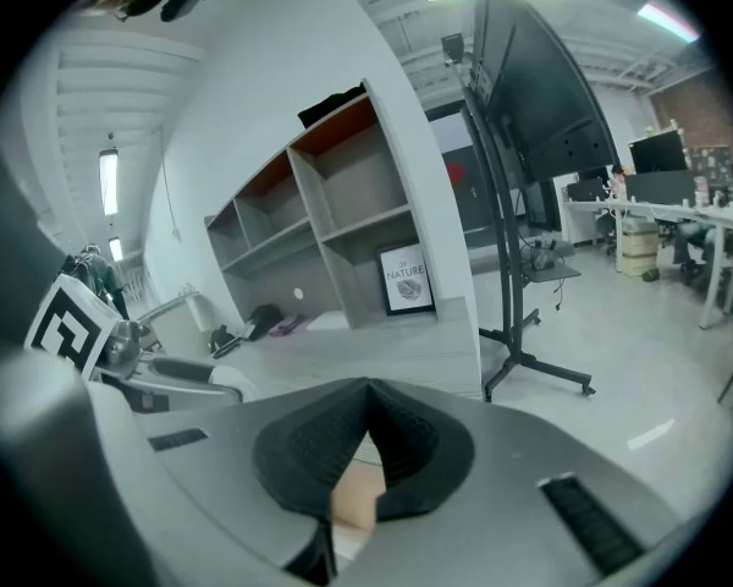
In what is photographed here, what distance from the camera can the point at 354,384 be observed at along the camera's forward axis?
0.320 ft

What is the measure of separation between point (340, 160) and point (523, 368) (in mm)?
1374

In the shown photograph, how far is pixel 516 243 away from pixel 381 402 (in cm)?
88.8

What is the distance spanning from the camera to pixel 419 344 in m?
0.372

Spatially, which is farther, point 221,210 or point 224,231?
point 224,231

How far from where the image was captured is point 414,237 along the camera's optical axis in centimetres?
48.8

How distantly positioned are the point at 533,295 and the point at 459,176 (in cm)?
314.7

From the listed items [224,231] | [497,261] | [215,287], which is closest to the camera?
[224,231]

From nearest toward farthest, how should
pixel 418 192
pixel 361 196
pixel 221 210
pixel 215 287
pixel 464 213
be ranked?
pixel 418 192 < pixel 361 196 < pixel 221 210 < pixel 215 287 < pixel 464 213

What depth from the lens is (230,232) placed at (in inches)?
30.00

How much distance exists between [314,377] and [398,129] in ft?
2.146

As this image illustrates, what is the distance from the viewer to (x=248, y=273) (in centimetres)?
82.9

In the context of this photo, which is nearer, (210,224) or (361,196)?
(361,196)

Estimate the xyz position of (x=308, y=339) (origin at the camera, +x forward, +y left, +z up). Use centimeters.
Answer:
(56.9, 18.7, -14.8)

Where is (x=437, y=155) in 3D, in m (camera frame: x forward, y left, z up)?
(0.382, -0.184, 0.354)

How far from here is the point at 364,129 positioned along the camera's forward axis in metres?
0.402

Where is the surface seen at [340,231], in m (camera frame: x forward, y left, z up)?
(0.433, 0.065, 0.152)

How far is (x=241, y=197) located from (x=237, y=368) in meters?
0.598

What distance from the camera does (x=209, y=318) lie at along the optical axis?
126.1cm

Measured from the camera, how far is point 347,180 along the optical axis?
490 mm

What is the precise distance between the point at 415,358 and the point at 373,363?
0.088 m

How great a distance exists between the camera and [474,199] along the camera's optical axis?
3.384 metres

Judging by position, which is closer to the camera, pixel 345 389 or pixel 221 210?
pixel 345 389
